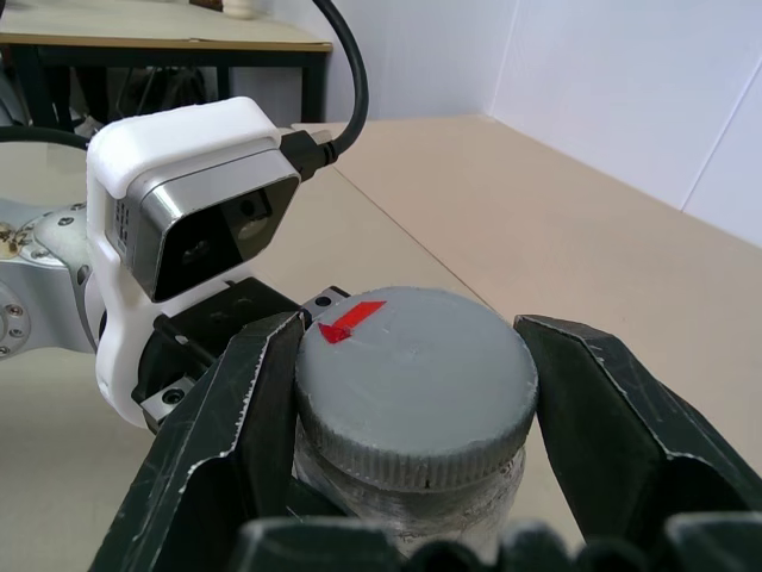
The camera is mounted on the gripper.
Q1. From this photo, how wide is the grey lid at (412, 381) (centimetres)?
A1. 4.4 centimetres

